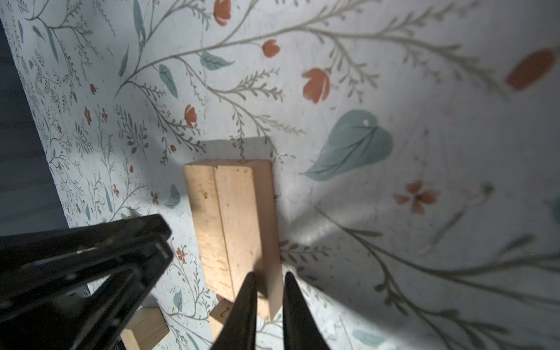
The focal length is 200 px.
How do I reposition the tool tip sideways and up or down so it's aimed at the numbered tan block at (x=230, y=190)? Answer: Lining up the fingers on the numbered tan block at (x=230, y=190) means moving them 1.7 centimeters to the left and 3.9 centimeters up.
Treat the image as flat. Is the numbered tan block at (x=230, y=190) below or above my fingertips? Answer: The numbered tan block at (x=230, y=190) appears above the fingertips in the image.
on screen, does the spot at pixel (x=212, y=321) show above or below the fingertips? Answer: The spot at pixel (x=212, y=321) appears below the fingertips in the photo.
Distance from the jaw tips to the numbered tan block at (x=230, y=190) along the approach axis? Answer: The axial distance from the jaws to the numbered tan block at (x=230, y=190) is 1.6 centimeters.
